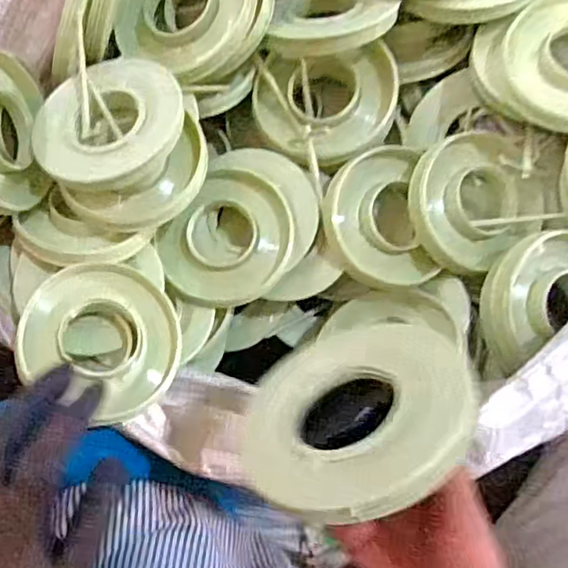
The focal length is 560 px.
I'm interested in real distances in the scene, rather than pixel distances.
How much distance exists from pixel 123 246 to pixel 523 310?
0.352m

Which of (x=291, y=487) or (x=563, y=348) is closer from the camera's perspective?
(x=291, y=487)

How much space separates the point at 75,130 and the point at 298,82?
222mm

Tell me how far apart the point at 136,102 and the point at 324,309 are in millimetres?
293

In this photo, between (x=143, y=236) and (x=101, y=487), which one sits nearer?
(x=101, y=487)

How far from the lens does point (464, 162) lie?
575 millimetres

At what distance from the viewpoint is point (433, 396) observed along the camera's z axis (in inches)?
11.74

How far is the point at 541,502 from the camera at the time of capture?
831 mm

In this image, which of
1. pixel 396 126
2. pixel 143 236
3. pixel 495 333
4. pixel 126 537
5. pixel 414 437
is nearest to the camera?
pixel 414 437

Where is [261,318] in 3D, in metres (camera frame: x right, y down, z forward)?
(-0.029, 0.038, 0.590)

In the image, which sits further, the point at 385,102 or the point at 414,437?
the point at 385,102

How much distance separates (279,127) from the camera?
1.901 ft

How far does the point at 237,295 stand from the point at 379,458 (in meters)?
0.273

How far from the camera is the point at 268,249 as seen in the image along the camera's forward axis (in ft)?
1.775

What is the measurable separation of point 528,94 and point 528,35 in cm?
4.9

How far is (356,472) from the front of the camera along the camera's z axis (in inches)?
11.11

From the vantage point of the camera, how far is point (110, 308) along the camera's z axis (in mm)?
441

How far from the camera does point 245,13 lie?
508 mm

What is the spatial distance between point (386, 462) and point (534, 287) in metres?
0.325

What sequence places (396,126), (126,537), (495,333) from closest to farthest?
(126,537) → (495,333) → (396,126)

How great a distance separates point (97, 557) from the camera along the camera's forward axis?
40.0 centimetres

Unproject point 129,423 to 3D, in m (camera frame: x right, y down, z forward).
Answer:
(-0.130, 0.117, 0.445)

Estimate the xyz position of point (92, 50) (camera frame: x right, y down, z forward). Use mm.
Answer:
(-174, -207, 492)
